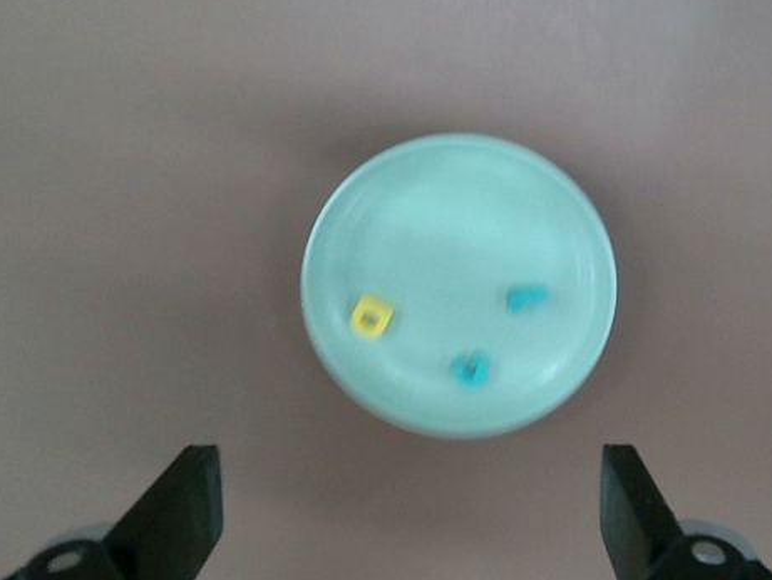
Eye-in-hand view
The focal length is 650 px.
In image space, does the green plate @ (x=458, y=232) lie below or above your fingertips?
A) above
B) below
A

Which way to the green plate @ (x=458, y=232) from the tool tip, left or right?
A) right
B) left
A

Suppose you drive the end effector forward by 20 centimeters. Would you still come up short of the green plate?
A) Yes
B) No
A

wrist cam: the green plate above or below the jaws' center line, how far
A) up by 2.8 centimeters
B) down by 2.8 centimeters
A

